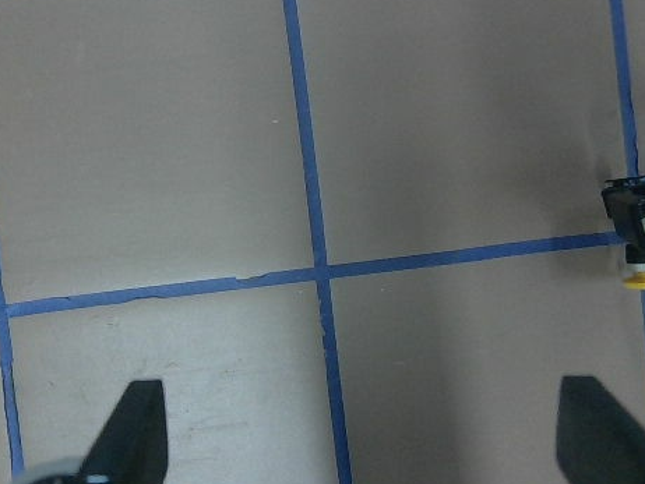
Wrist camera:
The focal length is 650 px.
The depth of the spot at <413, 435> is 19.4in.
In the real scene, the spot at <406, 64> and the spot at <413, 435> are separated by 10.9in, point to point.
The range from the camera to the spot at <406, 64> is 19.0in.
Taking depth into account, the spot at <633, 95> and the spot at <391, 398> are 11.4in apart.
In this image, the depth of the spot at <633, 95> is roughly 19.2in.
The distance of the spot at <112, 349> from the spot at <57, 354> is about 1.6in.
